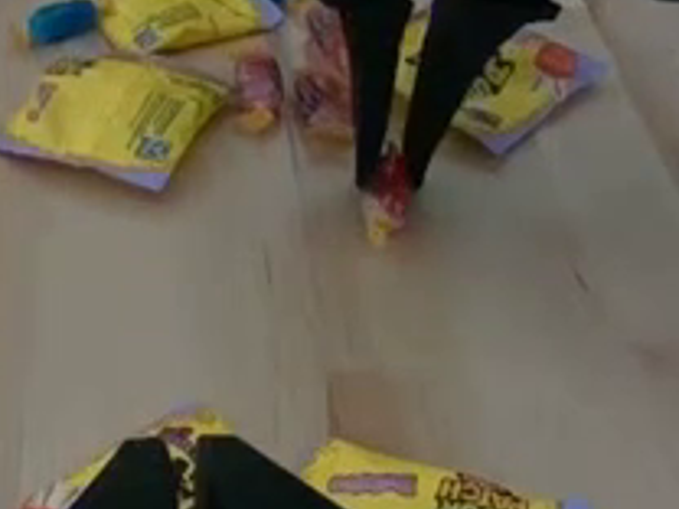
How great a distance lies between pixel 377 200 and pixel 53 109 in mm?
130

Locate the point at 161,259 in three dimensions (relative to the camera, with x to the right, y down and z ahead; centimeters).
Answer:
(-6.2, 0.2, 36.6)

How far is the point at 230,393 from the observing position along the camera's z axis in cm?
32.5

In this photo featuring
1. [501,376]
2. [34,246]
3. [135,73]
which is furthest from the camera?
[135,73]

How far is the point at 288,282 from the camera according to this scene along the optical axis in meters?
0.363

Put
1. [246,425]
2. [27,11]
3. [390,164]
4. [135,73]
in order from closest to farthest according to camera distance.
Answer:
1. [246,425]
2. [390,164]
3. [135,73]
4. [27,11]

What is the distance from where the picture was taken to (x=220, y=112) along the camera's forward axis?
1.415 ft

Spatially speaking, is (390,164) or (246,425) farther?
(390,164)

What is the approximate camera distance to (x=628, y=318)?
365mm

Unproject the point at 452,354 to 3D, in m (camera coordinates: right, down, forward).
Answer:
(0.033, 0.031, 0.346)

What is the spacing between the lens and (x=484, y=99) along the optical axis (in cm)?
43.5

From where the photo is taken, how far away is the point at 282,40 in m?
0.470

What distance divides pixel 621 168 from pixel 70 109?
20.6 centimetres

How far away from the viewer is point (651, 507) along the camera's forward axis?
12.24 inches

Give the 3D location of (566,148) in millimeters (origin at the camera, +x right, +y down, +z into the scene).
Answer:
(81, -39, 430)

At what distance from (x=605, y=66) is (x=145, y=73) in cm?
18.7

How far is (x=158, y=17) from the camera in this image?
1.531ft

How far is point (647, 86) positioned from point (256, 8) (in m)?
0.163

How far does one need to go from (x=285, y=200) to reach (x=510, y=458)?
12.8 cm

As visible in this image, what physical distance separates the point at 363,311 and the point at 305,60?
14.3 cm

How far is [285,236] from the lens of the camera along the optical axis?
380 millimetres

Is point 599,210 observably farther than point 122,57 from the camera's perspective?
No
